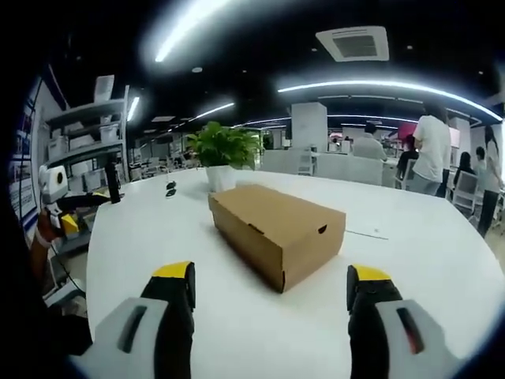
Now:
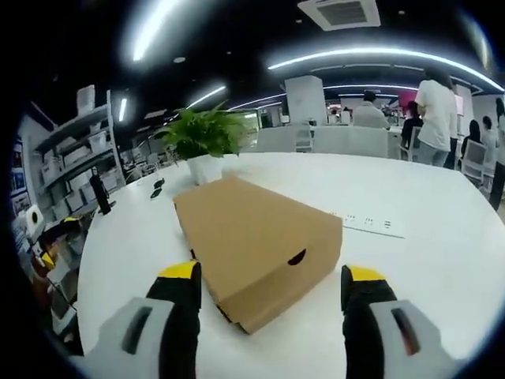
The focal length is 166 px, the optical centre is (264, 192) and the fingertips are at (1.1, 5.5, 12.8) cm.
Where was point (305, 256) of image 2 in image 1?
[325, 230]
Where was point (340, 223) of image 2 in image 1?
[344, 217]
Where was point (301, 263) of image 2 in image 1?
[322, 235]
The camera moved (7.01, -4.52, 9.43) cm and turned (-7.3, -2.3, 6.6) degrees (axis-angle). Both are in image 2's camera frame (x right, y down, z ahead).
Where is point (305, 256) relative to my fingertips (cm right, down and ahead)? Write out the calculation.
Match in image 1: (325, 230)
Lens distortion: small
Without the rotation = (325, 230) rotated by (7.3, 2.3, -6.6) degrees = (334, 201)
Shift in y = 201 - 256 = -55 px
Pixels from centre = 201 - 192 = 9 px
Depth = (focal length * move down - pixels from centre * move ahead) / shift = (166 * (-4.52) - 9 * 9.43) / (-55) = (-750.32 - 84.87) / (-55) = -835.19 / (-55) = 15.2 cm
Right of the camera ~ 4.0 cm
Down from the camera ~ 6.3 cm
Offset = (right, down, depth) - fingertips = (4.0, 6.3, 15.2) - (1.1, 5.5, 12.8) = (2.9, 0.8, 2.4) cm
Between the fingers? no
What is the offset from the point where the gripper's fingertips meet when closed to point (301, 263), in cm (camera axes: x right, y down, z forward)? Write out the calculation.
Match in image 1: (322, 235)
Lens distortion: small
Without the rotation = (322, 235) rotated by (7.3, 2.3, -6.6) degrees = (332, 206)
Shift in y = 206 - 263 = -57 px
Pixels from centre = 206 - 192 = 14 px
Depth = (focal length * move down - pixels from centre * move ahead) / shift = (166 * (-4.52) - 14 * 9.43) / (-57) = (-750.32 - 132.02) / (-57) = -882.34 / (-57) = 15.5 cm
Right of the camera ~ 3.7 cm
Down from the camera ~ 7.2 cm
Offset = (right, down, depth) - fingertips = (3.7, 7.2, 15.5) - (1.1, 5.5, 12.8) = (2.6, 1.7, 2.7) cm
Between the fingers? no
